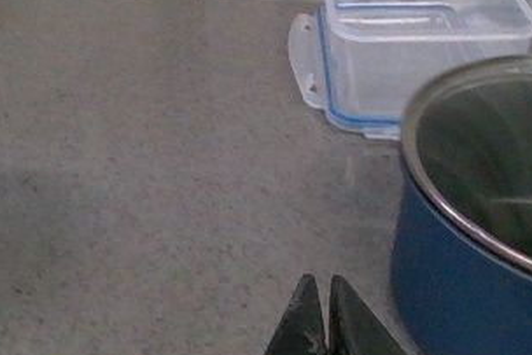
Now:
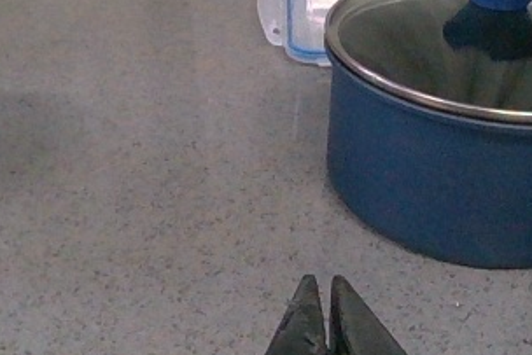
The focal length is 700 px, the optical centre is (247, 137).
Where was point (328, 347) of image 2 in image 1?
on the gripper
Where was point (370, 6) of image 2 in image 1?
[449, 103]
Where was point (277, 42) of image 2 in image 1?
[315, 104]
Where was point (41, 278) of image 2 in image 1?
out of view
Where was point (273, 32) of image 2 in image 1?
[310, 90]
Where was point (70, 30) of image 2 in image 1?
[77, 79]
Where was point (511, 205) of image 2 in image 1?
out of view
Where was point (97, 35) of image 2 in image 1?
[107, 87]
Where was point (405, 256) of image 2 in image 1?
out of view
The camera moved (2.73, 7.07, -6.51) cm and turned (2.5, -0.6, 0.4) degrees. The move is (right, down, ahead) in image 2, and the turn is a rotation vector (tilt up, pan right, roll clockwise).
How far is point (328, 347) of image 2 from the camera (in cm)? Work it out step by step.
Match in image 1: it moves with the camera, so can't triangulate
Estimated depth ≈ 8.3 cm
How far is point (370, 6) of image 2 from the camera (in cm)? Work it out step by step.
Match in image 1: (449, 103)
Lens distortion: small
Corrected for the turn = (449, 103) rotated by (-2.5, 0.6, -0.4) degrees = (457, 132)
Parallax in y = 132 - 6 = 126 px
Pixels from centre = 132 - 137 = -5 px
Depth = (focal length · move down - pixels from centre · move ahead) / parallax = (700 · 7.07 - (-5) · (-6.51)) / 126 = (4949 - 32.55) / 126 = 4916.45 / 126 = 39.0 cm
